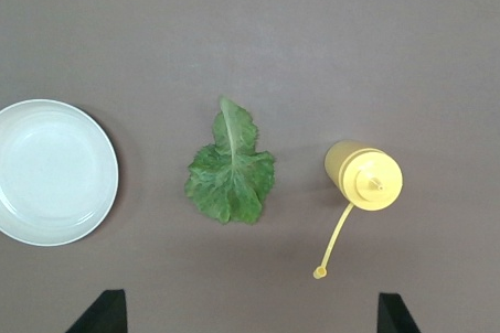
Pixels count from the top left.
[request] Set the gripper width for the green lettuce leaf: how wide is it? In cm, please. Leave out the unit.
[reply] 11
